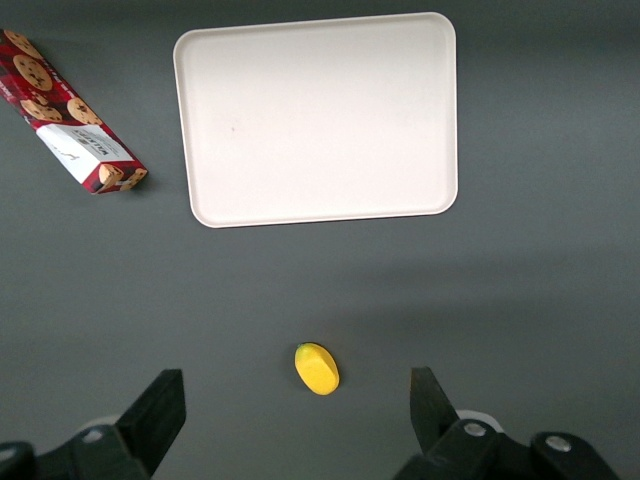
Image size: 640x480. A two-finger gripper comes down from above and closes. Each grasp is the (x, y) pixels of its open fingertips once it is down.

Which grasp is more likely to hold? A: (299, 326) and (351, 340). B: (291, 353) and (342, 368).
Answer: B

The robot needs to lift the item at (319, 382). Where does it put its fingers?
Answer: [[289, 363], [345, 365]]

